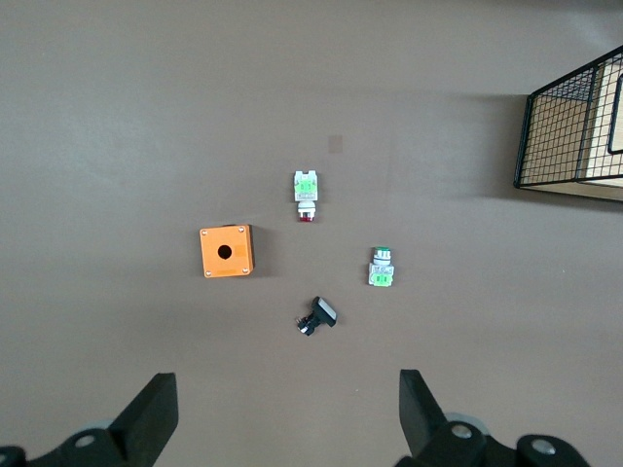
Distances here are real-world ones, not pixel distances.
point [159, 203] distance from point [369, 347] ... 44.1 cm
point [252, 141]–point [326, 453] distance ... 57.2 cm
Euclidean point [441, 163]–point [139, 280] ... 55.5 cm
point [159, 203] distance from viewpoint ... 63.9 cm
point [359, 431] depth estimate ... 68.0 cm
camera depth of point [326, 453] ... 68.3 cm
distance from camera to point [252, 141] ... 63.2 cm
